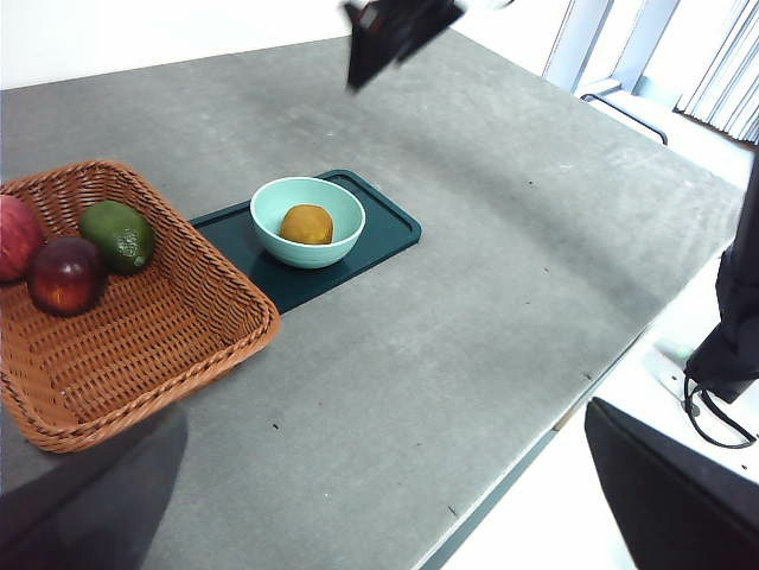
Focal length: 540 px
I need the width of the orange-brown oval fruit.
=> 54 millimetres
